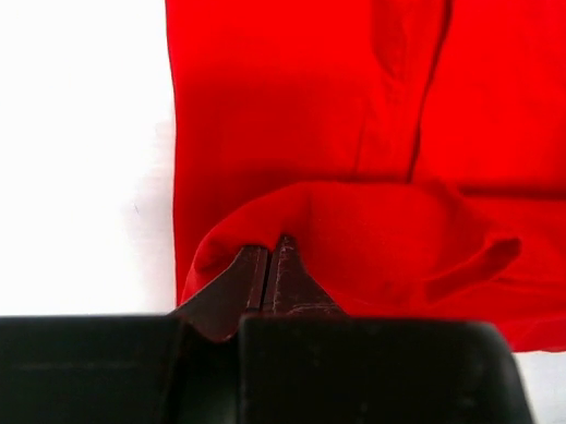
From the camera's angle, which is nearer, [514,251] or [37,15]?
[37,15]

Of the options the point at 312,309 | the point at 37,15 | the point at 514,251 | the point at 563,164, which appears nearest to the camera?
the point at 312,309

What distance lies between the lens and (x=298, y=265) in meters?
0.113

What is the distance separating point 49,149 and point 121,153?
0.106 ft

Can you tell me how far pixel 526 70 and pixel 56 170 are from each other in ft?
0.775

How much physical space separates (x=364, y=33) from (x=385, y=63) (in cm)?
1.7

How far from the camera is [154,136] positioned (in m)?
0.204

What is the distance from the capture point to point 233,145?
20.4cm

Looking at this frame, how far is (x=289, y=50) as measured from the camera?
0.194 m

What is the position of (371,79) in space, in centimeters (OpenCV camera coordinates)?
(4.2, -6.3, 19.9)

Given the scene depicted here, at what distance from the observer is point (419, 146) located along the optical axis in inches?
8.46

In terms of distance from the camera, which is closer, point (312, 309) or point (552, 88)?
point (312, 309)

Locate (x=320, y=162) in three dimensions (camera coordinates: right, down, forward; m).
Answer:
(0.018, -0.024, 0.209)

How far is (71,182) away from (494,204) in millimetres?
209

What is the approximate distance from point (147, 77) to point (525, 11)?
0.183m

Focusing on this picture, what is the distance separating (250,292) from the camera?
93 millimetres

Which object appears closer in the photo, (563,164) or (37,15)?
(37,15)

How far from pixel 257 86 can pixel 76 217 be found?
0.360 ft

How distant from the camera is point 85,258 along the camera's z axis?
220 millimetres

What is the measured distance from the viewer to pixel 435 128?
21.2cm

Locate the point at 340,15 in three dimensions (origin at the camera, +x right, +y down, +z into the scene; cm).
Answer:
(2.6, -8.9, 19.1)

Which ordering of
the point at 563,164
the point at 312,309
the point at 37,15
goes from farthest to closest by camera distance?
the point at 563,164 > the point at 37,15 > the point at 312,309

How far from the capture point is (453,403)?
0.102 ft
